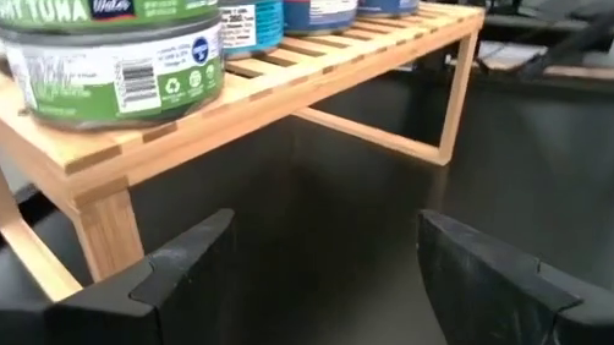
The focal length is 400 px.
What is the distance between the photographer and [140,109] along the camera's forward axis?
13.4 cm

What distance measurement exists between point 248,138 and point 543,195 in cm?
33.2

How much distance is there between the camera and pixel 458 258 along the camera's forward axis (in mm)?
86

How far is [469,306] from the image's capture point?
0.082 metres

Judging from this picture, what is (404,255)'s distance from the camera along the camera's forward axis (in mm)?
332

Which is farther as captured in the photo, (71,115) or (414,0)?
(414,0)

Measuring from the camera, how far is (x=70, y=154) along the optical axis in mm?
121

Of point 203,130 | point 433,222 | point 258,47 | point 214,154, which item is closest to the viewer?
point 433,222

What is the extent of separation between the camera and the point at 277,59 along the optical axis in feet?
0.735

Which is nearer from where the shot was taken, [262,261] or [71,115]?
[71,115]

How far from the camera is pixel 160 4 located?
12.5 cm

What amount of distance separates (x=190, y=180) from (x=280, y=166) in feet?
0.329

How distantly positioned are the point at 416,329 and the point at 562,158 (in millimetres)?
334

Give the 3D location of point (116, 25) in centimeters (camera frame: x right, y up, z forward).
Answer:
(-6.0, 4.7, 12.0)

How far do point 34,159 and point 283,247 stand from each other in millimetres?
225

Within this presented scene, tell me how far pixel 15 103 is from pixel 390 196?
327 millimetres

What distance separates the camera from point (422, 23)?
31.6 centimetres

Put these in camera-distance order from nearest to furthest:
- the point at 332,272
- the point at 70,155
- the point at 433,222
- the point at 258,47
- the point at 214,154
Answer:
1. the point at 433,222
2. the point at 70,155
3. the point at 258,47
4. the point at 332,272
5. the point at 214,154

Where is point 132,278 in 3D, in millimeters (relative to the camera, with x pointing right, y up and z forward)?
(-29, -18, 64)

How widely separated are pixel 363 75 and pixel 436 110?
38.7 centimetres

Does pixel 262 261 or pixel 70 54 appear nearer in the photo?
pixel 70 54

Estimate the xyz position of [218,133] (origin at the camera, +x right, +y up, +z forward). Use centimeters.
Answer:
(-3.7, 1.6, 16.3)

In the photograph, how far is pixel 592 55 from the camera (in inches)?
29.77
